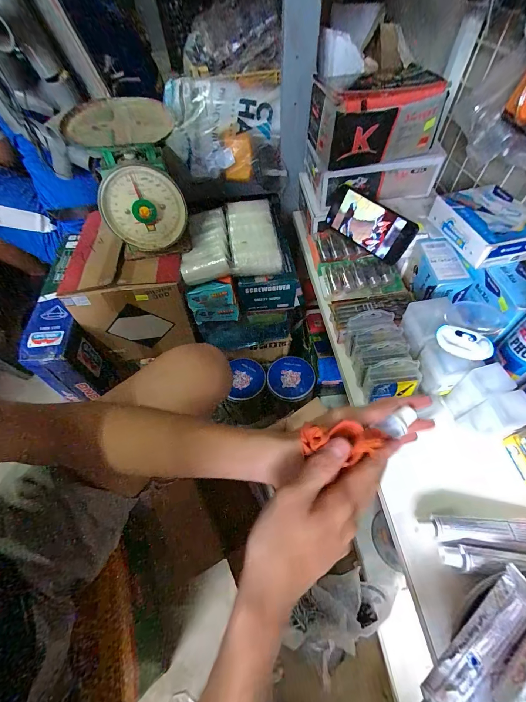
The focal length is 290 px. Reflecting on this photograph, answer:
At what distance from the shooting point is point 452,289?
0.45 m

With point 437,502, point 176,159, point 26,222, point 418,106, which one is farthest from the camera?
point 26,222

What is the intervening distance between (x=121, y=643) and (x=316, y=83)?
972 mm

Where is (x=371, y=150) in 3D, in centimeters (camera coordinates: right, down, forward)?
(18.2, -33.7, 49.0)

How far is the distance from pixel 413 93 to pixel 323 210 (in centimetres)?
20.7

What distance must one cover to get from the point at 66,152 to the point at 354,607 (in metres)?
0.98

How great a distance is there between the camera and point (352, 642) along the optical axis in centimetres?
44.8

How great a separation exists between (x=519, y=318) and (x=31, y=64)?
0.85 metres

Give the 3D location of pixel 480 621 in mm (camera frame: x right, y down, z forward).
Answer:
(200, 248, 268)

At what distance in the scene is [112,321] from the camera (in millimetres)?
574

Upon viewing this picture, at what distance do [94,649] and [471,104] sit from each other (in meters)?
0.95

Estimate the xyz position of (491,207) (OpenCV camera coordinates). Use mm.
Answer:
(353, -221, 450)

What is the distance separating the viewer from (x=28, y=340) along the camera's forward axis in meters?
0.53

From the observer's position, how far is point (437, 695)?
0.783 ft

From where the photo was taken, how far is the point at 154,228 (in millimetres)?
539

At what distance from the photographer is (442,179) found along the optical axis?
61.6cm

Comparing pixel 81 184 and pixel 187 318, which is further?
pixel 81 184

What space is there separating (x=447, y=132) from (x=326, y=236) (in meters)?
0.32

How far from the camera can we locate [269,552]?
0.686ft

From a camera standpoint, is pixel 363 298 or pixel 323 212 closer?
pixel 363 298

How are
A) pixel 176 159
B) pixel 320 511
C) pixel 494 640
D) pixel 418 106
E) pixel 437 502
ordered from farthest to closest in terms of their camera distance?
1. pixel 176 159
2. pixel 418 106
3. pixel 437 502
4. pixel 494 640
5. pixel 320 511

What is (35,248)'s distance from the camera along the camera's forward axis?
2.787ft
